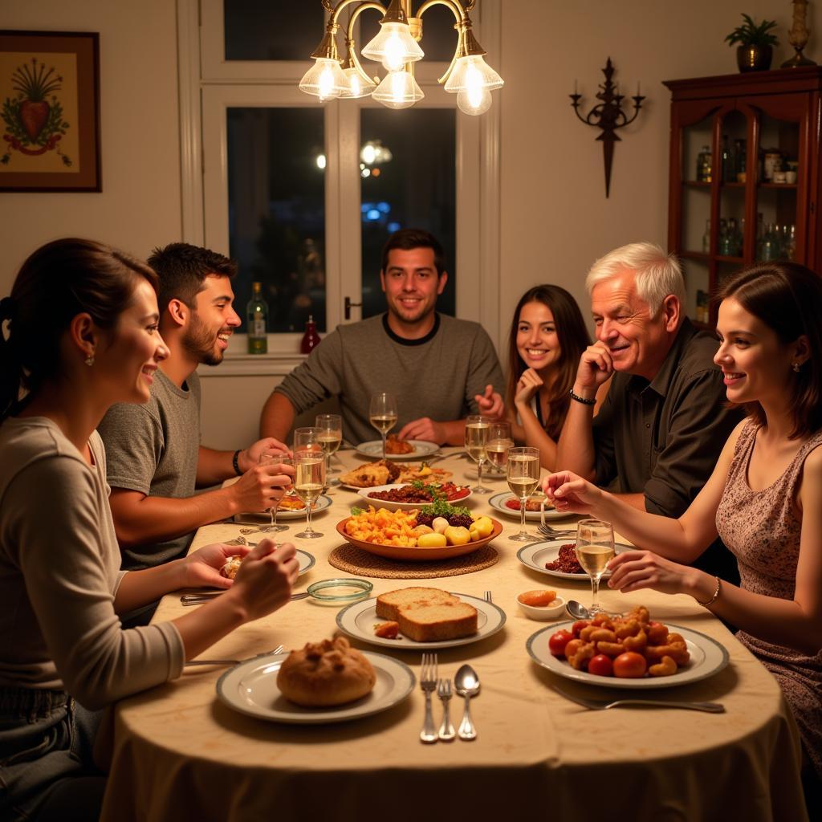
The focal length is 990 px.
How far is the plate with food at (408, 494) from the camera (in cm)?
237.9
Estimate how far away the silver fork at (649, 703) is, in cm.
133.8
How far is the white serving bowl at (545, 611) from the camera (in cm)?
168.1
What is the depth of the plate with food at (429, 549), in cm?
202.3
